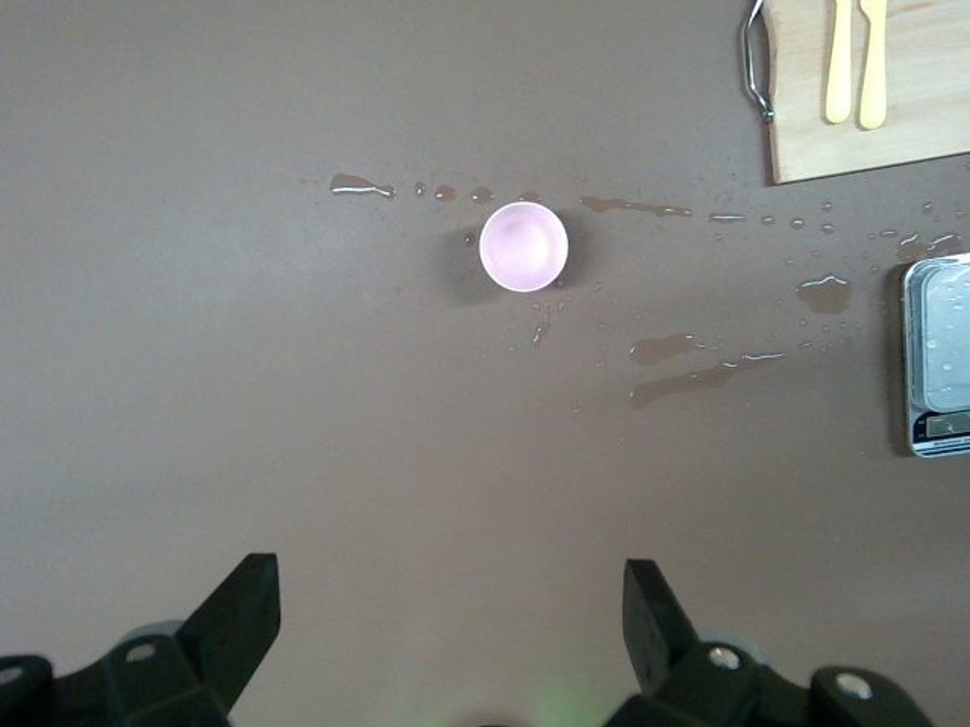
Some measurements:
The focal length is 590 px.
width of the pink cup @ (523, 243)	7.6 centimetres
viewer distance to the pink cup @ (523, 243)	52.1 centimetres
